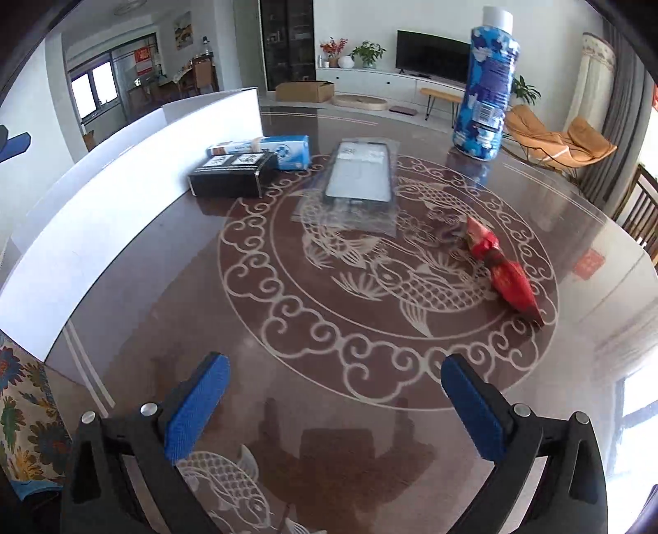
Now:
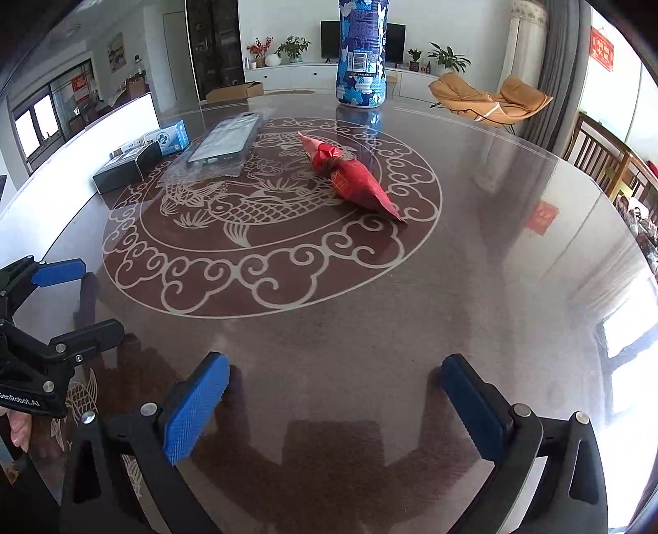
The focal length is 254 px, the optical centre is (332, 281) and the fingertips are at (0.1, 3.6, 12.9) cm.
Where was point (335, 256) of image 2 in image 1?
[498, 358]
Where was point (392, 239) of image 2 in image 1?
[531, 342]
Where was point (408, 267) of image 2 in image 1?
[540, 369]
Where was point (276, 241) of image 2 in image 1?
[454, 334]
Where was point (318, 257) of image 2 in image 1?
[487, 357]
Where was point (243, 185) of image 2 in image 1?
[404, 250]
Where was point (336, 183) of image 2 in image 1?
[499, 281]
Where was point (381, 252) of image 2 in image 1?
[525, 355]
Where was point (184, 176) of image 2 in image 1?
[323, 213]
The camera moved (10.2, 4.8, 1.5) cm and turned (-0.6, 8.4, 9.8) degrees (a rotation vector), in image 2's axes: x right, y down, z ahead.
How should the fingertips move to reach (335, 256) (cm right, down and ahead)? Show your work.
In image 1: (498, 358)
Lens distortion: too large to triangulate
Depth ≈ 14.9 cm
Right of the camera = (x − centre x) × depth ÷ focal length = (335 − 332) × 14.9 ÷ 254 = 0.2 cm
Down from the camera = (y − centre y) × depth ÷ focal length = (256 − 281) × 14.9 ÷ 254 = -1.5 cm
From the fingertips = (right, down, depth) − fingertips = (0.2, -1.5, 14.9) − (0.1, 3.6, 12.9) = (0.1, -5.1, 2.0) cm
Between the fingers? no
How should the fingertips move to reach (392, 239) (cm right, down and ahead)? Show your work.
In image 1: (531, 342)
Lens distortion: too large to triangulate
Depth ≈ 15.7 cm
Right of the camera = (x − centre x) × depth ÷ focal length = (392 − 332) × 15.7 ÷ 254 = 3.7 cm
Down from the camera = (y − centre y) × depth ÷ focal length = (239 − 281) × 15.7 ÷ 254 = -2.6 cm
From the fingertips = (right, down, depth) − fingertips = (3.7, -2.6, 15.7) − (0.1, 3.6, 12.9) = (3.6, -6.2, 2.8) cm
Between the fingers? no
